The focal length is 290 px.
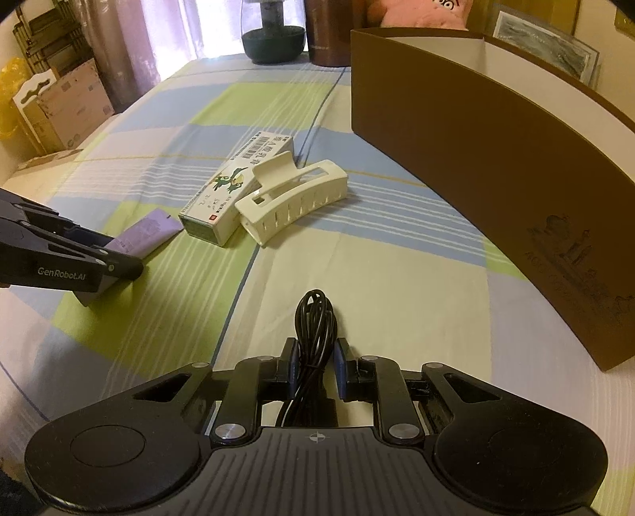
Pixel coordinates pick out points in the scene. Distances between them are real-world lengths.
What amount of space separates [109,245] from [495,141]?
29.8 cm

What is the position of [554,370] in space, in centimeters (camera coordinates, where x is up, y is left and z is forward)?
(-6.4, -16.2, 14.7)

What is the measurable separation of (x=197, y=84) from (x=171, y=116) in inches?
4.86

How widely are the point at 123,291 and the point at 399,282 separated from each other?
209mm

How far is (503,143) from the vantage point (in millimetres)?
149

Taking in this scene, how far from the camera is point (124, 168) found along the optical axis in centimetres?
29.6

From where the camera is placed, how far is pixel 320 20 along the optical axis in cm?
36.2

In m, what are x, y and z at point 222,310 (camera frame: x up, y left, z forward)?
(-0.023, 0.062, 0.190)

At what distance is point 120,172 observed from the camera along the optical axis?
29.2 cm

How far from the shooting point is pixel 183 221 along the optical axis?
0.702ft

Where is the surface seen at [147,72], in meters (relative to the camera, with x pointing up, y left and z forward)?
(1.248, 1.038, 1.287)

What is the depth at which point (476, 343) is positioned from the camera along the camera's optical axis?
166 mm

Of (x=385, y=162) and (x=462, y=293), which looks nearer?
(x=462, y=293)

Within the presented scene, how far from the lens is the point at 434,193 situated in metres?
0.238

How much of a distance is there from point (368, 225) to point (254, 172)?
0.316ft

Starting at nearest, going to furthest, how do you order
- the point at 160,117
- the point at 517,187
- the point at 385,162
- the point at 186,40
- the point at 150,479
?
the point at 150,479 → the point at 517,187 → the point at 385,162 → the point at 160,117 → the point at 186,40

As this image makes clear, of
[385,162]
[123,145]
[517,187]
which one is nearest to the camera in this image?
[517,187]

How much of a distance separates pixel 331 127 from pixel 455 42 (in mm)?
206

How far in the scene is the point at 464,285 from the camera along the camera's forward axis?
188 millimetres

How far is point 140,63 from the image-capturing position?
1.219m

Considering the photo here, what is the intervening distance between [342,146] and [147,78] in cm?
184.9

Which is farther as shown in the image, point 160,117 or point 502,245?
point 160,117

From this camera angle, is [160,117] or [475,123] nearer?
[475,123]
